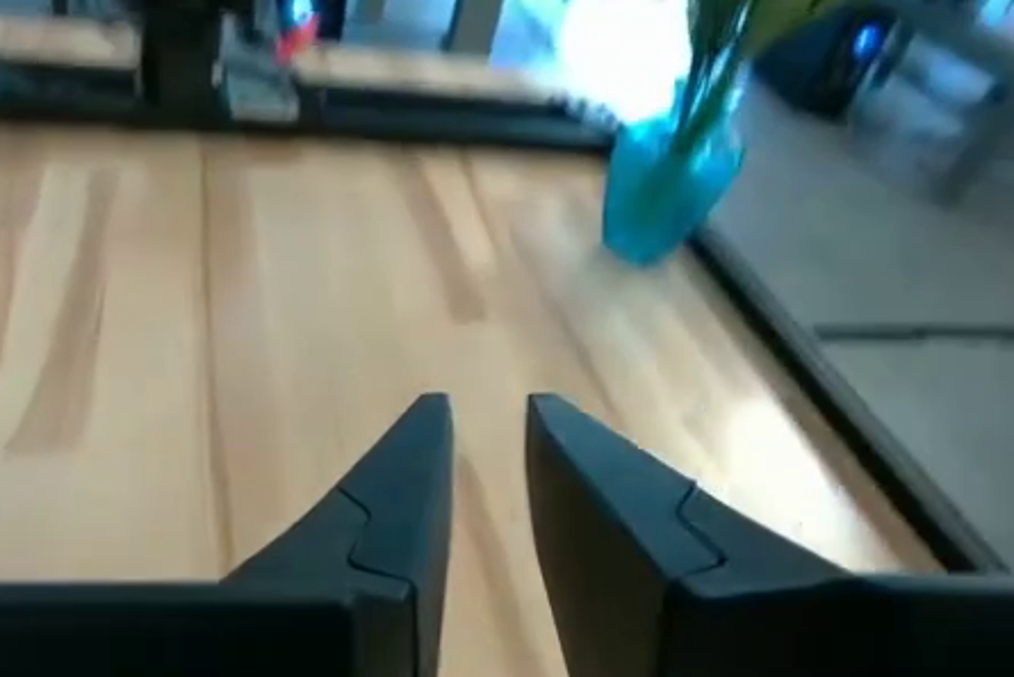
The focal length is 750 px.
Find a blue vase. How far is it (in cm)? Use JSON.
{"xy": [661, 185], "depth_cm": 48.0}
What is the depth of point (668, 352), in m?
0.463
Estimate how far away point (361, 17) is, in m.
2.759
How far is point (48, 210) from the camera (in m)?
0.451
